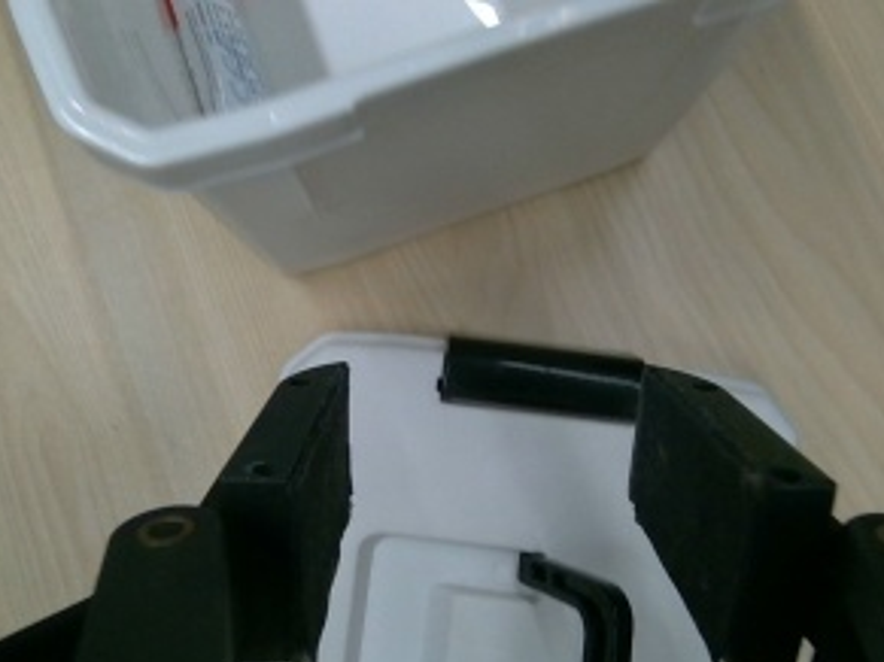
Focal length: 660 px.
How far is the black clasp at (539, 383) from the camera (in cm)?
22.0
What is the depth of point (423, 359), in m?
0.22
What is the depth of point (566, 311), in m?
0.25
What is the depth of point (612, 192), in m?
0.25
